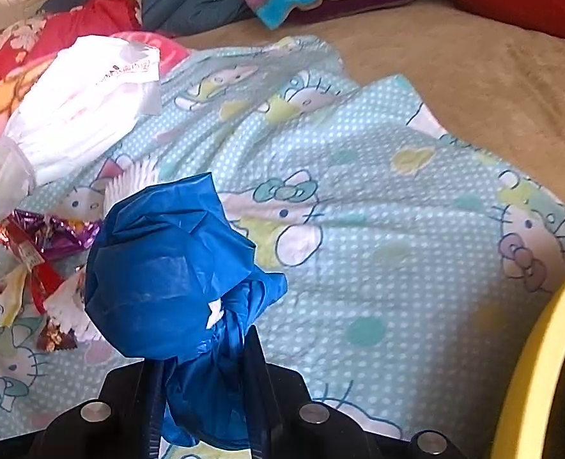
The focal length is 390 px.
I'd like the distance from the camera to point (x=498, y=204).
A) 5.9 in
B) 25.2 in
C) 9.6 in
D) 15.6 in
C

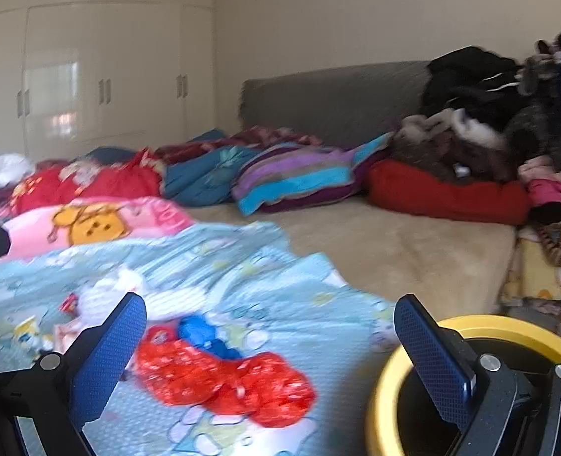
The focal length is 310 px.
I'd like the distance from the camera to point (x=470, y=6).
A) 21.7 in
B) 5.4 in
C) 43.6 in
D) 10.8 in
C

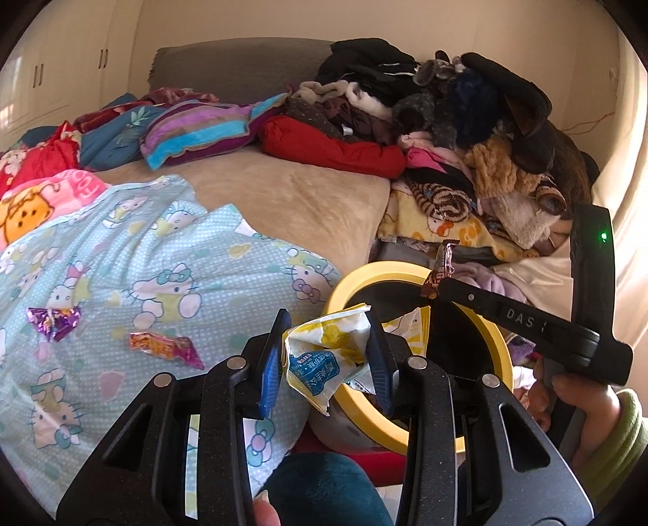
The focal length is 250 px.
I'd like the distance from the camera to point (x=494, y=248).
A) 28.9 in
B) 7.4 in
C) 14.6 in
A

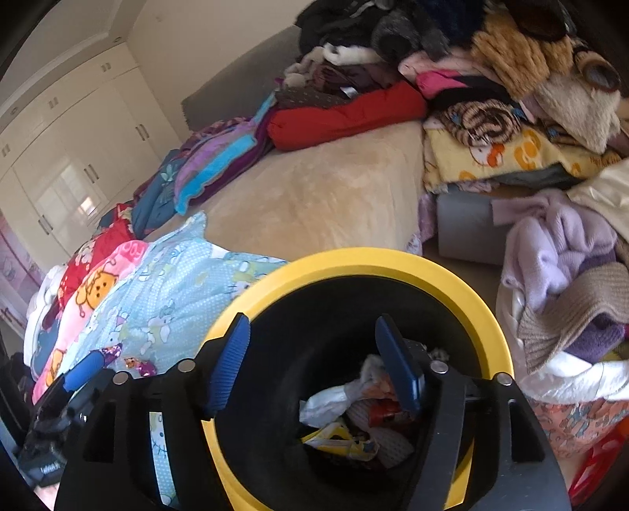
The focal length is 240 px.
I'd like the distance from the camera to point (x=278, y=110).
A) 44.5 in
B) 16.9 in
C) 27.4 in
C

